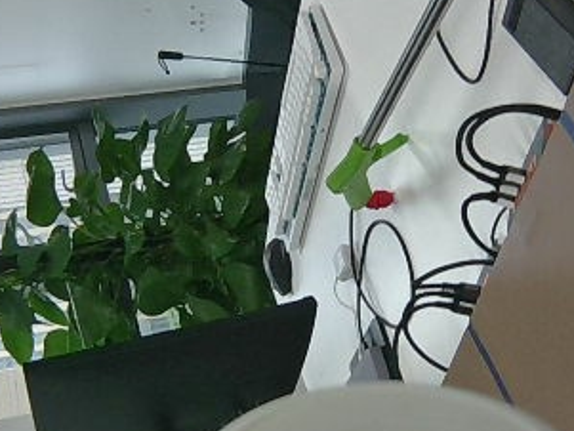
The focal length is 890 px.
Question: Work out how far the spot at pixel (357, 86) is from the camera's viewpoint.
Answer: I'd say 44.8in.

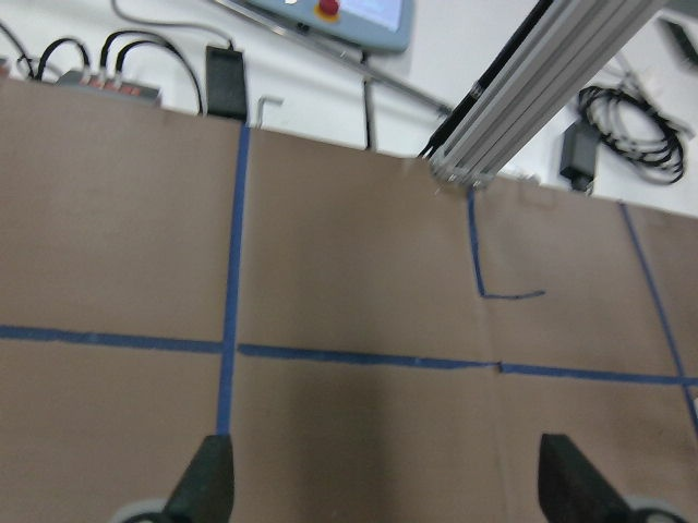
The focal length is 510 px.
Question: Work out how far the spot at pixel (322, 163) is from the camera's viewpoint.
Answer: I'd say 19.6in.

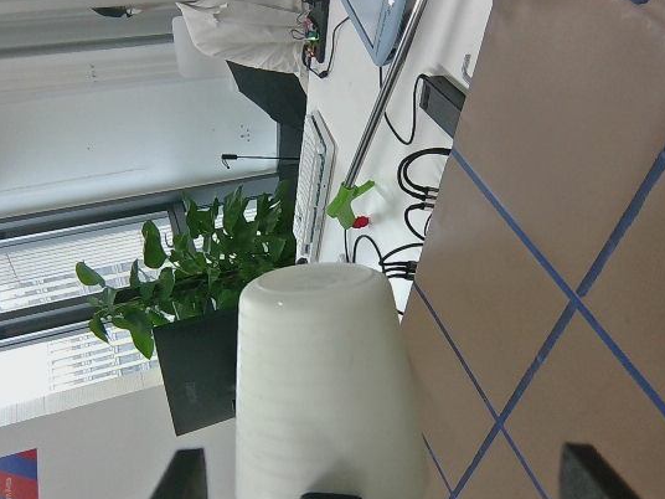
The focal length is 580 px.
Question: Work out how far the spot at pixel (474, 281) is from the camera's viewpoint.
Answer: I'd say 27.2in.

